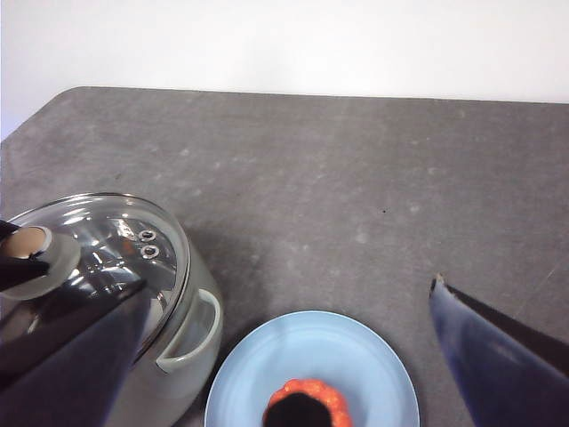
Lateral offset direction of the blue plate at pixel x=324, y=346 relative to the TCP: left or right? Pretty sure it's right.
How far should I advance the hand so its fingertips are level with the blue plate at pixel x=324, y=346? Approximately 0.236 m.
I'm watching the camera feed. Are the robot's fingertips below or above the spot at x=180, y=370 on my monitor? In the camera image, the robot's fingertips are above the spot at x=180, y=370.
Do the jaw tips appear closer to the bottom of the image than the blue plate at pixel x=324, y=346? No.
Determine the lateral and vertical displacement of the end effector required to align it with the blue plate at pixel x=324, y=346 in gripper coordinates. It's 0.037 m to the right and 0.220 m down.
